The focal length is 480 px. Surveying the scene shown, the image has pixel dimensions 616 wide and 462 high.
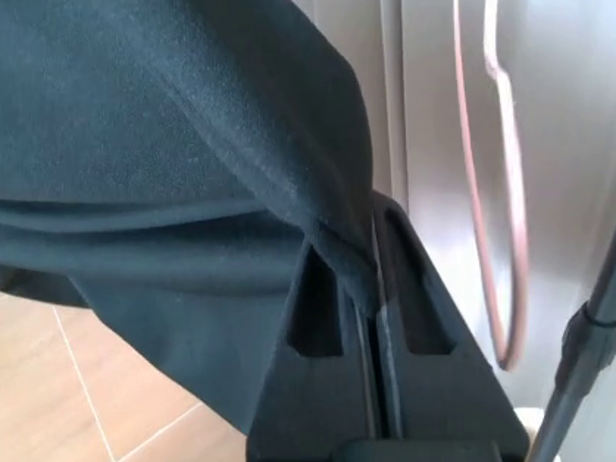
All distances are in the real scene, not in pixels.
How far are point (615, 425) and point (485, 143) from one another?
24.07 inches

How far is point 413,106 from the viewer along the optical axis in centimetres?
78.9

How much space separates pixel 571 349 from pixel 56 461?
130.4cm

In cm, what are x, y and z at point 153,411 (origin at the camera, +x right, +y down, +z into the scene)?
(-42.1, 49.3, 129.2)

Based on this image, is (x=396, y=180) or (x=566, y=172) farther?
(x=396, y=180)

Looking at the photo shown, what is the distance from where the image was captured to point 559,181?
68.5cm

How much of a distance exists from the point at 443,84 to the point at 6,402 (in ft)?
4.647

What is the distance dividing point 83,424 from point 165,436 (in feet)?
0.787

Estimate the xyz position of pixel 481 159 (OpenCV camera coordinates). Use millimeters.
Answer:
(287, -117, 767)

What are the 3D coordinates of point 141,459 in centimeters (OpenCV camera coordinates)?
(-42.2, 58.2, 119.9)

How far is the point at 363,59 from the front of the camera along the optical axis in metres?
0.841

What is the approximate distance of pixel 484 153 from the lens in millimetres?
747

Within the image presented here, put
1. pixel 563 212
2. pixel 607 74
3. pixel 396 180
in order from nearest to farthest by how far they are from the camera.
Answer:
pixel 607 74 < pixel 563 212 < pixel 396 180

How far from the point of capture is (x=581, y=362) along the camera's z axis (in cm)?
35.4

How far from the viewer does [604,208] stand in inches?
26.54

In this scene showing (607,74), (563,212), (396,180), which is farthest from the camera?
(396,180)

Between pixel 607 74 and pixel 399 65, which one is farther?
pixel 399 65

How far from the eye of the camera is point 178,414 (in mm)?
1276

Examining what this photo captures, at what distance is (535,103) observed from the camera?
62.2cm

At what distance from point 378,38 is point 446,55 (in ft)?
0.458

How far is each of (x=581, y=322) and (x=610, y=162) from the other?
39.5 cm

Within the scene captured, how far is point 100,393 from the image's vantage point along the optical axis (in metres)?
1.343

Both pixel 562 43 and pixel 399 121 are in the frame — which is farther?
pixel 399 121
